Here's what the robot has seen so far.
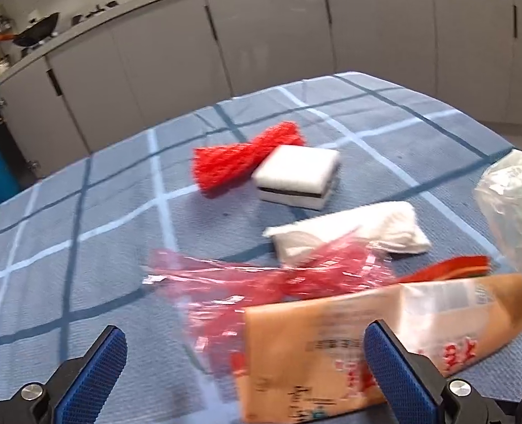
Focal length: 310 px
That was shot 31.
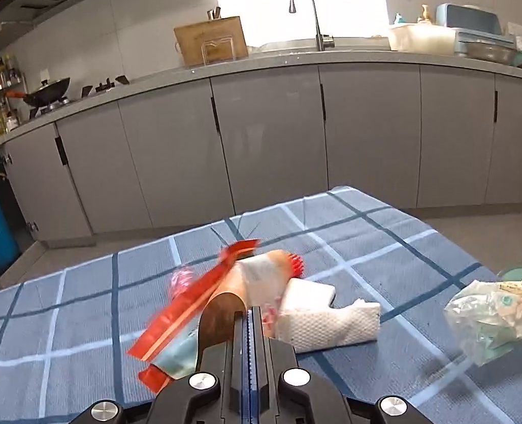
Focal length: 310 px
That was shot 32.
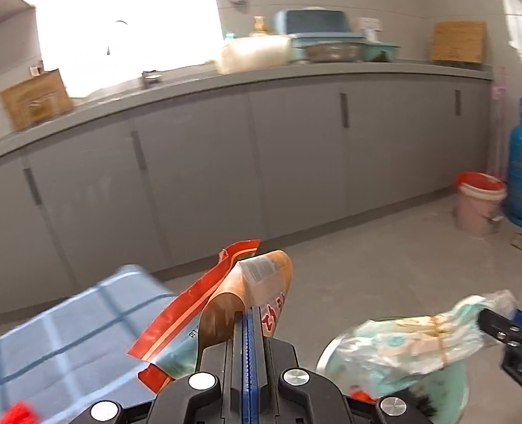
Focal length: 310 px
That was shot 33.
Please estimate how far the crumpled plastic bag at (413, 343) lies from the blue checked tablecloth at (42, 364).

42.8 cm

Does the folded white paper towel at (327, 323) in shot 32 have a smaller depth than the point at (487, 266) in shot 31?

no

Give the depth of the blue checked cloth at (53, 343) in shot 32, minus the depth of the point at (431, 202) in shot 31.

9.4 cm

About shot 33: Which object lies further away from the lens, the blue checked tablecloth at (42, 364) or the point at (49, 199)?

the point at (49, 199)

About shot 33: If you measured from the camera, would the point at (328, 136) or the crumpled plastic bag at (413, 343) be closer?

the crumpled plastic bag at (413, 343)

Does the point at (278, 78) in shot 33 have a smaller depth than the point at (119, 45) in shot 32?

yes

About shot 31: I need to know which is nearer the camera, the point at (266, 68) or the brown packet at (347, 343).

the brown packet at (347, 343)

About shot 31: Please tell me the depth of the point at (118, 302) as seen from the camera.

21.2 cm

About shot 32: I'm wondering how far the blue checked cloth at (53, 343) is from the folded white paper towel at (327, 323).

35.5 cm

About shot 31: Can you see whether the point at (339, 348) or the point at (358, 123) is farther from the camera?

the point at (358, 123)

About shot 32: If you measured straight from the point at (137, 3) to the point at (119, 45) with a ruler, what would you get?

29.1 cm

